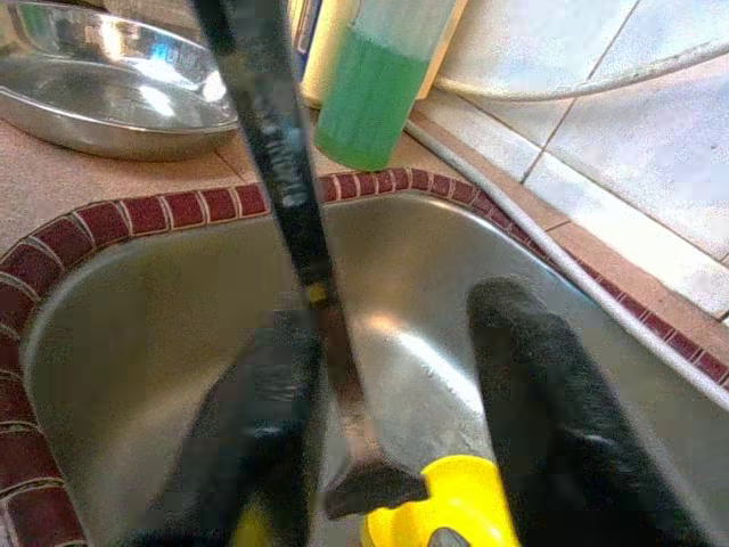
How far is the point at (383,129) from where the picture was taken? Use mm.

Looks like 304 millimeters.

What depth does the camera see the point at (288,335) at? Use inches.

I'd say 2.9 inches.

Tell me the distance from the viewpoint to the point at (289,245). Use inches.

Depth: 2.4 inches.

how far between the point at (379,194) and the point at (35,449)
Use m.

Straight line: 0.252 meters.

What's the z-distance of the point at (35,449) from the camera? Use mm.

Around 120 millimeters.

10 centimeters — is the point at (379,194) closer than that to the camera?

No

